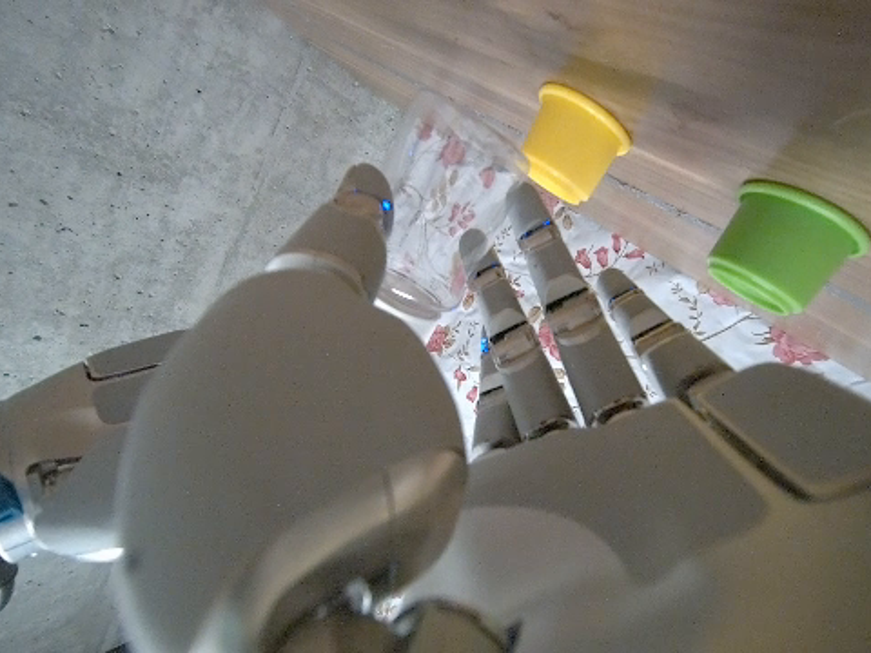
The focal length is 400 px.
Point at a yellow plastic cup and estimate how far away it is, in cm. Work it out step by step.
Location: (579, 136)
Edge pixels: (537, 118), (602, 173)
Size in pixels = √((602 − 537)² + (173 − 118)²) = 85 px
True size ≈ 4.1 cm
Depth = focal length × true size / size in pixels = 400 × 4.1 / 85 = 19.3 cm
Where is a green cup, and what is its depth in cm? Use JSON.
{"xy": [792, 236], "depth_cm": 14.7}
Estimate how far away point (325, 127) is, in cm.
73.9
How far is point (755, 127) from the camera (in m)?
0.13
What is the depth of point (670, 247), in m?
0.39
